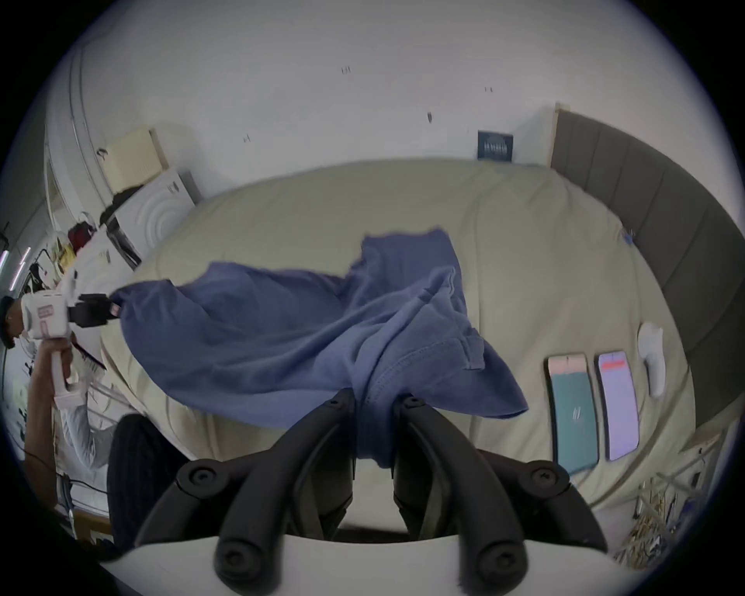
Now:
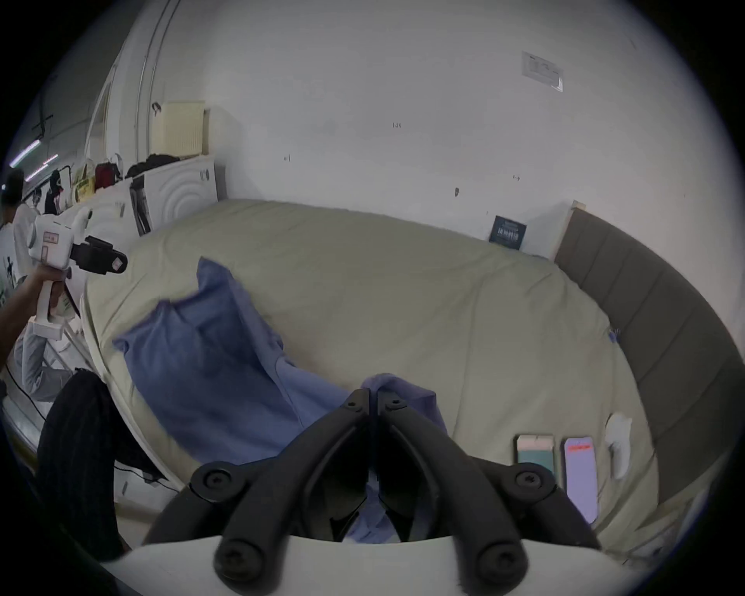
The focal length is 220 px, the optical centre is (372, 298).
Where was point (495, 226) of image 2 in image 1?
[480, 142]
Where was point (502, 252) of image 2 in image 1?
[493, 167]
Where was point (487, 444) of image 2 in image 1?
[517, 372]
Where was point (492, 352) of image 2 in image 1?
[504, 271]
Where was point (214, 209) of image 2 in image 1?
[194, 214]
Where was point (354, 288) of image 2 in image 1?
[346, 241]
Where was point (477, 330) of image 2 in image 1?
[483, 252]
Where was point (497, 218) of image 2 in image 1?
[480, 133]
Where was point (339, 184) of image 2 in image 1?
[307, 145]
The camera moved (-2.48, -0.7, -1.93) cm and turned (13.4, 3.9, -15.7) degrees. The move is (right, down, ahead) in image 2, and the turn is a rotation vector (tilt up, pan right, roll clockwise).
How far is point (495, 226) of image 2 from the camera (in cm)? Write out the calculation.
Same point in image 1: (480, 142)
Lens distortion: too large to triangulate
Depth by eye ~ 96.4 cm
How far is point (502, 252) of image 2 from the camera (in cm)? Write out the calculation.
Same point in image 1: (493, 167)
Lens distortion: too large to triangulate
Depth by eye ~ 79.0 cm
